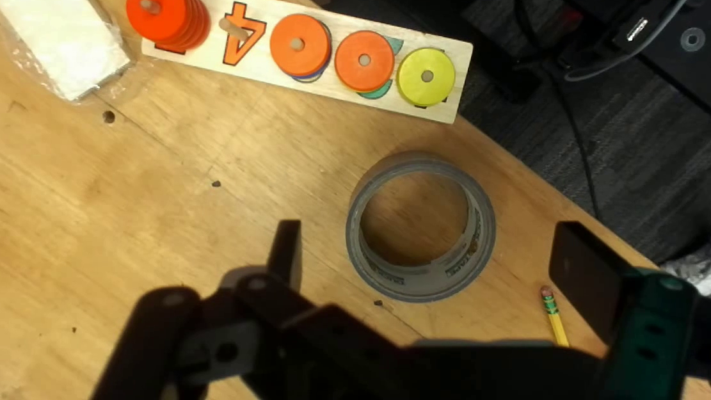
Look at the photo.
### Judging by the image, how wide do you think the grey tape roll is? Roughly is fine.
9 cm.

### depth from camera for the peg board @ (268, 10)
Roughly is fine.
31 cm.

### What's the camera depth reading for the wooden counting toy @ (290, 45)? Roughly is fine.
28 cm.

### Let me know the depth of the grey tape roll. Roughly is fine.
31 cm.

### If you stretched a string from the wooden counting toy @ (290, 45) straight to the pencil @ (555, 327), how long would it be? Roughly is fine.
27 cm.

